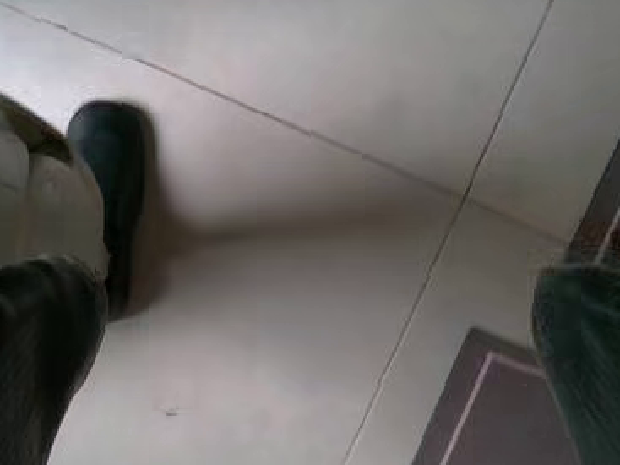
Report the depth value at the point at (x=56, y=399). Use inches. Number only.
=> 3.5
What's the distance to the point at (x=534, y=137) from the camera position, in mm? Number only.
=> 635
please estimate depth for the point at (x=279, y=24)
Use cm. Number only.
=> 59.2
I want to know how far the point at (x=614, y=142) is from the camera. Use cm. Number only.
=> 64.1
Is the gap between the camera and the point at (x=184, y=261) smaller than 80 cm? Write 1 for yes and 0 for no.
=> 1
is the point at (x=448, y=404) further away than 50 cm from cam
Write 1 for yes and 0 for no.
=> 1
